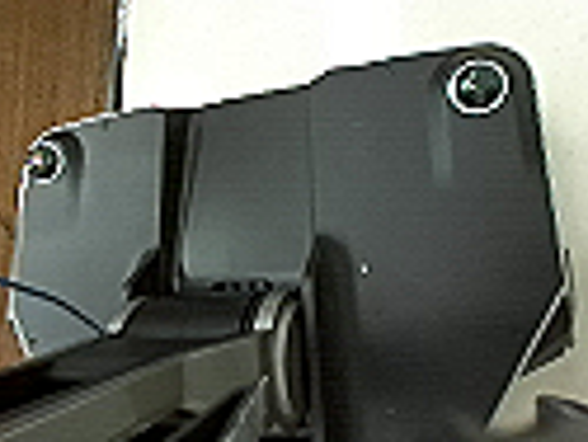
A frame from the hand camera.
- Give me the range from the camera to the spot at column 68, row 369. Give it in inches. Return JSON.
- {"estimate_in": 11.6}
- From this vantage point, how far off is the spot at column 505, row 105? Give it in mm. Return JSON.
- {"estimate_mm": 379}
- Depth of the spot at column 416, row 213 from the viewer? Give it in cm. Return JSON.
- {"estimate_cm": 39.5}
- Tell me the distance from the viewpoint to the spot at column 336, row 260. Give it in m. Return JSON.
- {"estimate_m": 0.409}
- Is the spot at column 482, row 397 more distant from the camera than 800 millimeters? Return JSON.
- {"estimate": false}
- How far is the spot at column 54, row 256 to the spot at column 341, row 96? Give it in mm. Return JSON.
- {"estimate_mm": 414}
